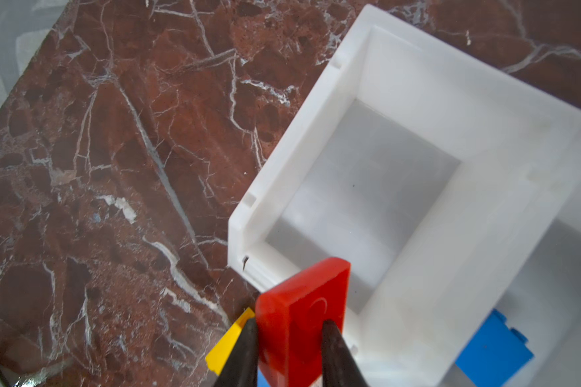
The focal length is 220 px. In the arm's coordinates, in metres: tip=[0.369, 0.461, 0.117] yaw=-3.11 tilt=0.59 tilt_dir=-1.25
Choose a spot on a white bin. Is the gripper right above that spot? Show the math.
White bin: pixel (425, 169)
Going straight down, the gripper lands at: (290, 327)
Gap right in the image ≈ 0.093 m
Gap up in the image ≈ 0.083 m
Image right, in the arm's axes = (cos(yaw), sin(yaw)) = (cos(-3.11), sin(-3.11)) = (-1.000, -0.032)
Image up, in the arm's axes = (-sin(yaw), cos(yaw)) = (0.032, -1.000)
Move = gap right × image right + gap up × image up = 0.093 × (-1.000, -0.032) + 0.083 × (0.032, -1.000) = (-0.090, -0.086) m
Goal = tip + move = (0.369, 0.461) + (-0.090, -0.086) = (0.279, 0.375) m
Distance to move = √((-0.090)² + (-0.086)²) = 0.124 m
Lined up (within 0.02 m)? 0.124 ≥ 0.02, so no
